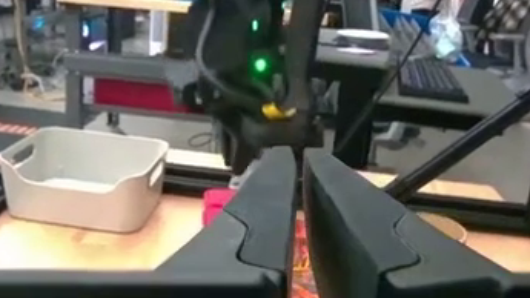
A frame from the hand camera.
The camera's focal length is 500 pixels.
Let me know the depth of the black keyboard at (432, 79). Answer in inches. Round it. About 52 inches.
